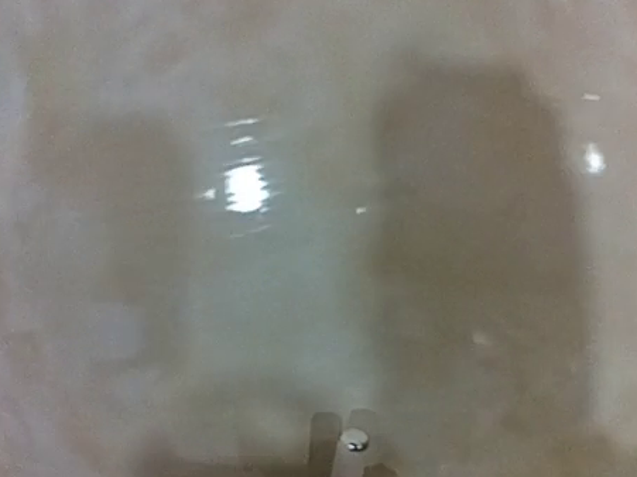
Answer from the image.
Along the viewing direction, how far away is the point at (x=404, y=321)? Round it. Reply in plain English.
Estimated at 9cm.

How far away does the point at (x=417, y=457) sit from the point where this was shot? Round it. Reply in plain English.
10cm or so.

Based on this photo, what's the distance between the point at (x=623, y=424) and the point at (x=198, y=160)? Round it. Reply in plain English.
Around 11cm.

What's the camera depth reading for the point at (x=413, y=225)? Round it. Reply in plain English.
That's 9cm.

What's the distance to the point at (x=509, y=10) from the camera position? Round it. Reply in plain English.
It's about 8cm away.

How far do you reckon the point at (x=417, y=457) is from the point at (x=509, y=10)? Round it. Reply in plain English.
Somewhere around 10cm.

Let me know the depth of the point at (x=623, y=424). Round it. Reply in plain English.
It's 9cm away.

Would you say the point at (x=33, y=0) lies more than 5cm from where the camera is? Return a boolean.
True

